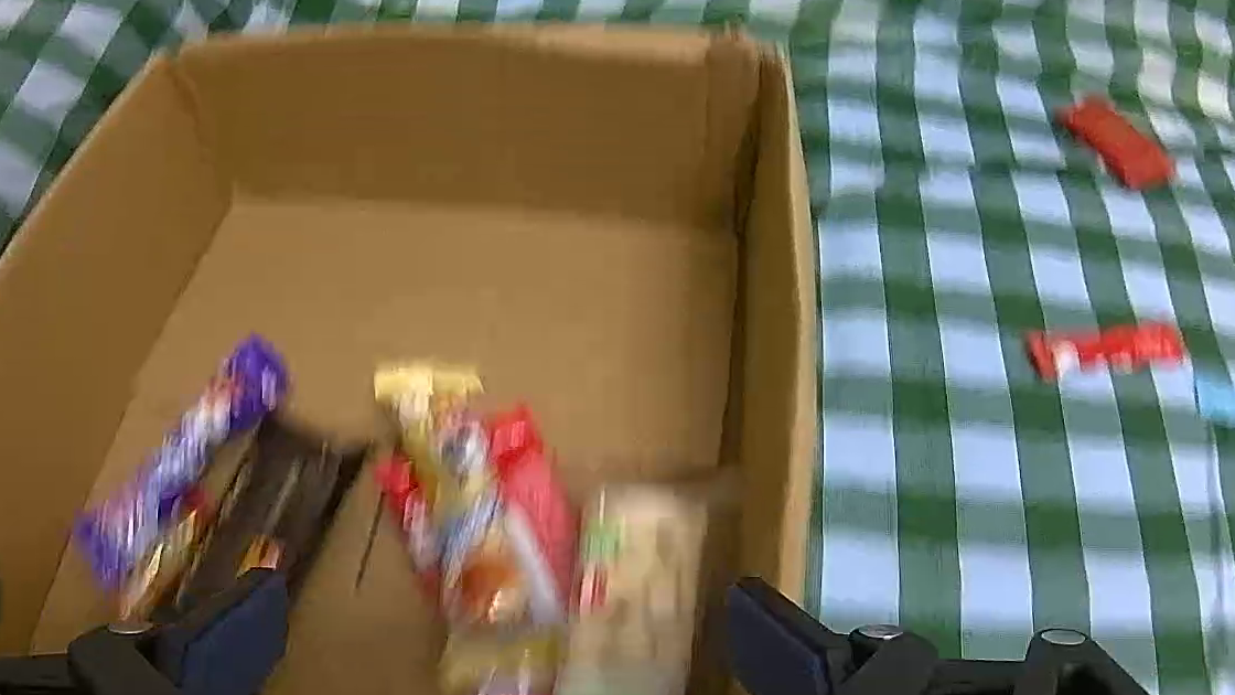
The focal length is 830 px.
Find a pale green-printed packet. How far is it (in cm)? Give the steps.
Location: (626, 647)
Edges: (567, 638), (692, 660)
Apparent size = √((692 - 567)² + (660 - 638)²) = 127 px
Actual size ≈ 3.6 cm
Depth = focal length · actual size / apparent size = 830 · 3.6 / 127 = 23.5 cm
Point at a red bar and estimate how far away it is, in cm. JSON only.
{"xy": [1106, 349], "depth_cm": 31.8}
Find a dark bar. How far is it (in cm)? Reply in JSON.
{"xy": [274, 514], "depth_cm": 28.9}
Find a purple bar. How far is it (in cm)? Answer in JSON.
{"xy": [185, 470], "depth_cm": 29.5}
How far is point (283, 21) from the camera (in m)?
0.52
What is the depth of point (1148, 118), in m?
0.40
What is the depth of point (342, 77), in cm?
33.8
